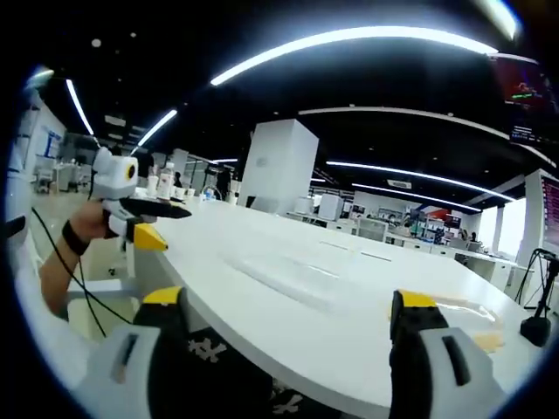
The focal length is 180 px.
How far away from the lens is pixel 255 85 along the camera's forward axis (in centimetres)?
265.7

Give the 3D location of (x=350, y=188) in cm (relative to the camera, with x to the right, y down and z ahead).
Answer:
(174.9, -66.1, 500.4)

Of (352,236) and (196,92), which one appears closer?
(352,236)

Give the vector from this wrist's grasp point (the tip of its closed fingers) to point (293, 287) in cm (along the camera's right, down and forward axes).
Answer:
(-0.6, 5.4, 12.4)

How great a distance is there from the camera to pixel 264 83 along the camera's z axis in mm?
2583

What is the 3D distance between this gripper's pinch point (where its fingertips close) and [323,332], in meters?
0.072

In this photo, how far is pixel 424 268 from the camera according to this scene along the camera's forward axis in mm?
493

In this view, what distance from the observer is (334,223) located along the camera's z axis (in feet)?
9.179

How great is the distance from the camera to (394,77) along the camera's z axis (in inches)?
66.06

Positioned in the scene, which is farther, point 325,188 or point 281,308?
point 325,188

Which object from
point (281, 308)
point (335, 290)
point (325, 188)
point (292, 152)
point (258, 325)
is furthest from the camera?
point (325, 188)

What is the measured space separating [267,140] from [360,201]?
3.163 m

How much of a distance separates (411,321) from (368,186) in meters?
5.400

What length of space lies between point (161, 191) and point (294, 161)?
312.0cm

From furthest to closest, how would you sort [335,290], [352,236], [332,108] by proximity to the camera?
[332,108] → [352,236] → [335,290]

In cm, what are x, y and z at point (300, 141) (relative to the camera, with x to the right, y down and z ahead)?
(22.7, -147.7, 365.5)

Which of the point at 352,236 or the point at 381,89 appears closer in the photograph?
the point at 352,236

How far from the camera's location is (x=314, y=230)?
1.027m

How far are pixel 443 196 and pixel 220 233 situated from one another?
6542 mm

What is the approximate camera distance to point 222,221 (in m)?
0.697

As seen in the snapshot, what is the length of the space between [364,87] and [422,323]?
3030 millimetres

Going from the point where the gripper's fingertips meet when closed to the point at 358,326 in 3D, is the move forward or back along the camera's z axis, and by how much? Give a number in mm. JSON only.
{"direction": "forward", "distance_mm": 39}

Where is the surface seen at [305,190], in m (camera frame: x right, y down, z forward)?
(0.354, -0.473, 4.025)

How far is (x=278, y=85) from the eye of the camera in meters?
2.605

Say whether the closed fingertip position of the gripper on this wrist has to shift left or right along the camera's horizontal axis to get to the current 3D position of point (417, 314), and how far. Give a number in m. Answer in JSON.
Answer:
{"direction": "right", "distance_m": 0.055}

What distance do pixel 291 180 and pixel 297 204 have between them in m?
0.583

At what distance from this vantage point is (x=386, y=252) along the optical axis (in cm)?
72.2
